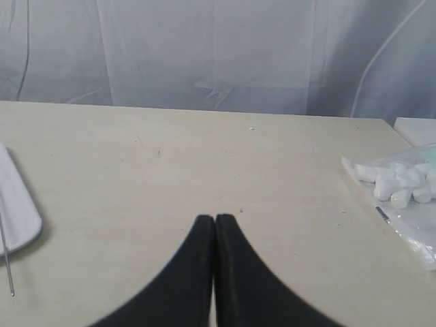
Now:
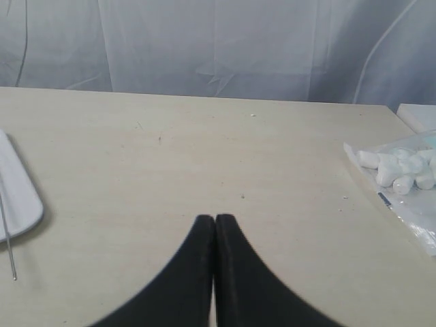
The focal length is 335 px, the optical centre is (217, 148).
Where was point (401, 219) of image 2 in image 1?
[399, 233]
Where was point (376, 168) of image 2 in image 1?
[373, 182]
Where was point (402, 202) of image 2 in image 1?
[399, 216]
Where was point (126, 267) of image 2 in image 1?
[124, 282]
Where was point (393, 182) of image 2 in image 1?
[390, 196]
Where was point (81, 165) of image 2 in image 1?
[80, 179]
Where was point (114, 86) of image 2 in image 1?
[114, 100]
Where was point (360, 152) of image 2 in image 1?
[358, 166]
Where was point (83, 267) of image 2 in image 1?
[81, 282]
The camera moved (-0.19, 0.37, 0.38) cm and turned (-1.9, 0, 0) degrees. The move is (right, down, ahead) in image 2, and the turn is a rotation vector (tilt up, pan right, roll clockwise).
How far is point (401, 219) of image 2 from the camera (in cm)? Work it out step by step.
In image 1: (399, 233)
Lens distortion: small
With the camera's turn undone = (399, 233) rotated by (1.9, 0, 0) degrees = (398, 221)
Shift in x = 398 - 401 = -3 px, too small to triangulate
Depth by eye: about 39.0 cm
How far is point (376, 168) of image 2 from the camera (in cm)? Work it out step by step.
In image 1: (373, 182)
Lens distortion: small
With the camera's turn undone = (373, 182) rotated by (1.9, 0, 0) degrees = (373, 171)
Shift in x = 373 - 376 = -3 px, too small to triangulate
Depth by eye: about 48.5 cm
